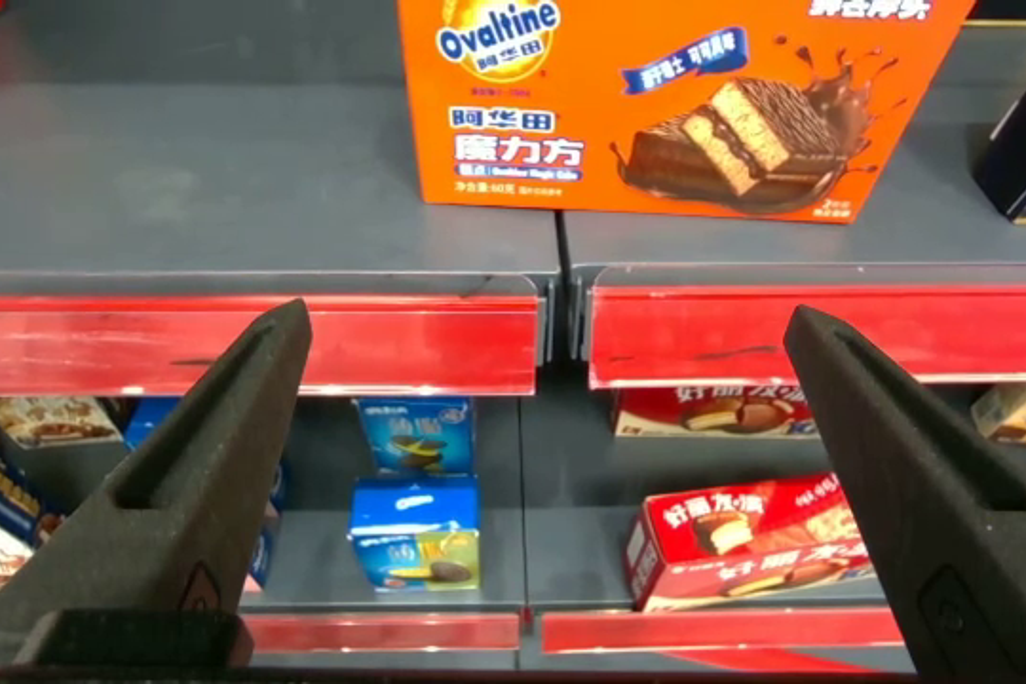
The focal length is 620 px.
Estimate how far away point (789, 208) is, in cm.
24.0
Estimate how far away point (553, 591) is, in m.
0.538
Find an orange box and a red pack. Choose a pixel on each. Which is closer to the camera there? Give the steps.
Orange box: at (707, 107), depth ≈ 21.2 cm
Red pack: at (745, 540), depth ≈ 46.6 cm
Depths: 21.2 < 46.6
Answer: orange box
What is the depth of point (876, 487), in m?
0.094
